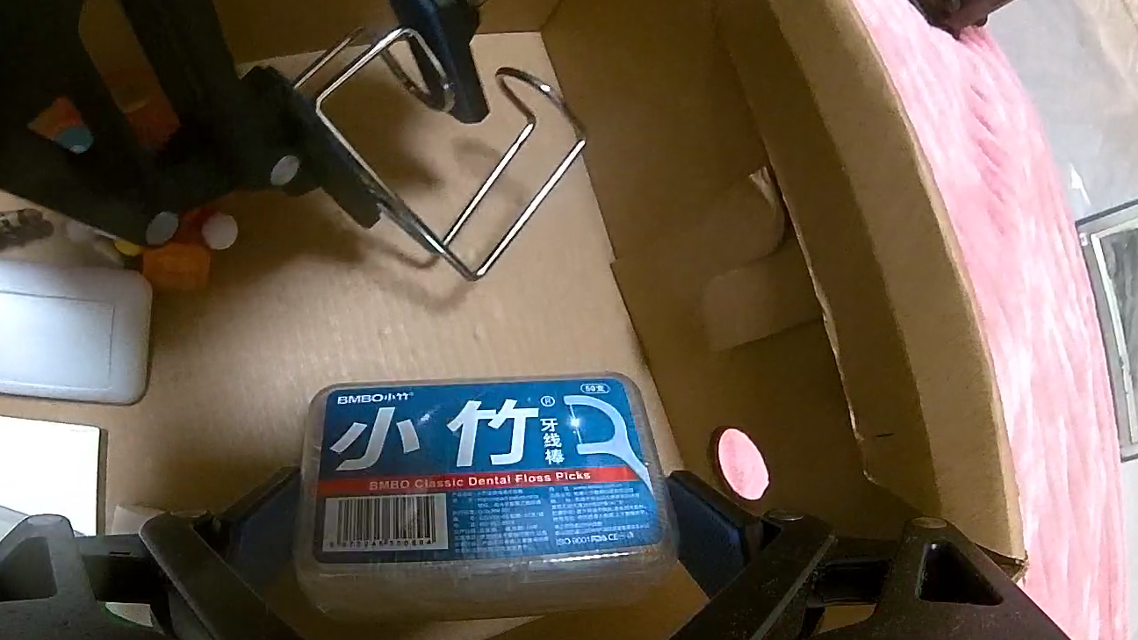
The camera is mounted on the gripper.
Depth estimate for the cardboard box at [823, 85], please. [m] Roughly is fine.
0.11 meters

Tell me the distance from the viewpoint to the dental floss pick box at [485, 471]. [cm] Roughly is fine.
11 centimeters

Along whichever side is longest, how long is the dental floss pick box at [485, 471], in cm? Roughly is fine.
7 centimeters

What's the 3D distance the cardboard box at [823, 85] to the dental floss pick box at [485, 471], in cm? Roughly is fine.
10 centimeters

